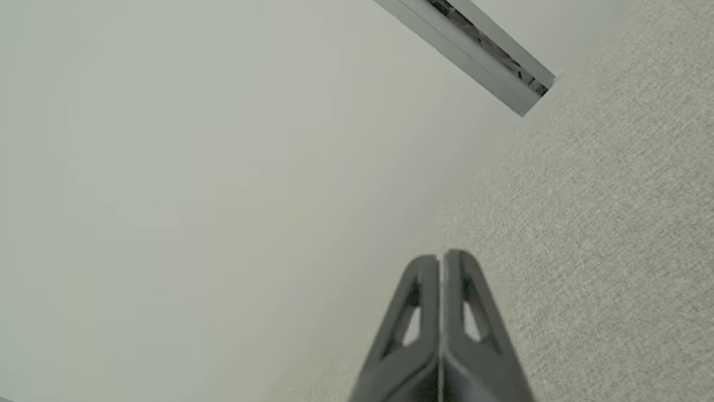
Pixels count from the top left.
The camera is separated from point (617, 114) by 29.3 centimetres.
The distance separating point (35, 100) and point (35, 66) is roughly 4.8 centimetres.
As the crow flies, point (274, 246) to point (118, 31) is 34.4 centimetres.
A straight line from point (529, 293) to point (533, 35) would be 49.3 centimetres long.
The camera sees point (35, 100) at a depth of 77.2 centimetres.
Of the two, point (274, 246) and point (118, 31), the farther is point (274, 246).
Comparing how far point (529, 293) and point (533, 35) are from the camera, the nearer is point (529, 293).
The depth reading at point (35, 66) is 74.6 centimetres.
